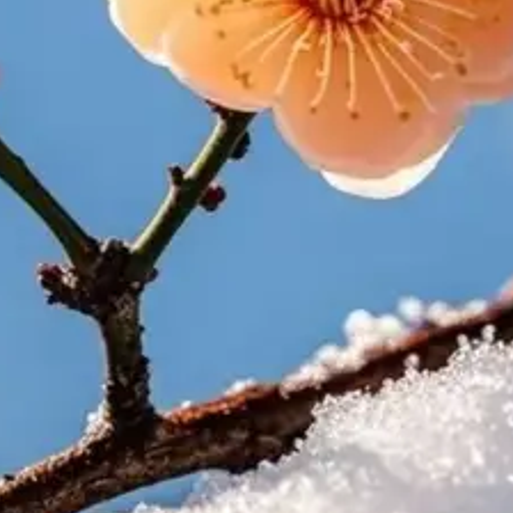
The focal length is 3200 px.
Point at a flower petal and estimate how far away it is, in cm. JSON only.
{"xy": [365, 101], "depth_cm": 18.3}
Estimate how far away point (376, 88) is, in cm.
18.5
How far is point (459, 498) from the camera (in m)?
0.140
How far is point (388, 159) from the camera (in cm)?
18.1
